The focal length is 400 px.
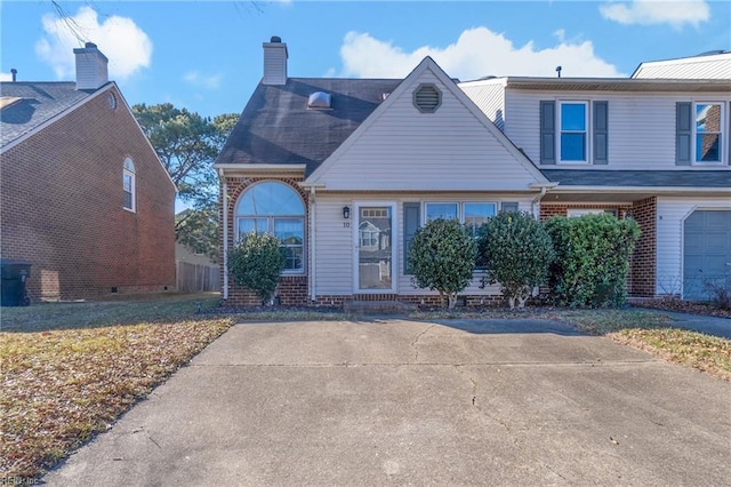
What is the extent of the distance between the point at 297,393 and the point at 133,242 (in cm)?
1587

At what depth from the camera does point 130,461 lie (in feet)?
9.39

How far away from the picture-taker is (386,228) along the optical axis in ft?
31.8

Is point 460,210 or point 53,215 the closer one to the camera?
point 460,210

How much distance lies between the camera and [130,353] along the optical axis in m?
5.13

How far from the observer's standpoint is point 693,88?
35.3 feet

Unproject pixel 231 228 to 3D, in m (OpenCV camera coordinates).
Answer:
(-3.35, -0.39, 10.12)

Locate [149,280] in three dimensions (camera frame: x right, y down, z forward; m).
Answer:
(-9.76, 1.67, 18.25)

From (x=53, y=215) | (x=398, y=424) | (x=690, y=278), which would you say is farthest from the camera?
(x=53, y=215)

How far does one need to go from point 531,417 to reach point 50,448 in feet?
12.3

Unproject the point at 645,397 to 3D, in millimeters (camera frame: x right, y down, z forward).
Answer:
(2732, 1497, 3943)

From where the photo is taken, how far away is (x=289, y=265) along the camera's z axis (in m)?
10.2

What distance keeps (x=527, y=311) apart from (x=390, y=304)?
9.28ft

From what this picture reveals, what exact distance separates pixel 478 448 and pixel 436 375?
4.97 feet

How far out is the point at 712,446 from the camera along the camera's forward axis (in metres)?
3.06

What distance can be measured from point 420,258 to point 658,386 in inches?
190

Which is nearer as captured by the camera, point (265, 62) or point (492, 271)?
point (492, 271)

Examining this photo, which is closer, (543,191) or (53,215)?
(543,191)

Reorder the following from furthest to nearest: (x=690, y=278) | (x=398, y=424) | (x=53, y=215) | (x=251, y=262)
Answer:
(x=53, y=215) > (x=690, y=278) > (x=251, y=262) > (x=398, y=424)

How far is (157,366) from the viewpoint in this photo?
4.66 m

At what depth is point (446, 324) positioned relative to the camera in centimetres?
708

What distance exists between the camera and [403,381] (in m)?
4.36

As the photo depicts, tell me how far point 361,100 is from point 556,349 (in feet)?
33.5
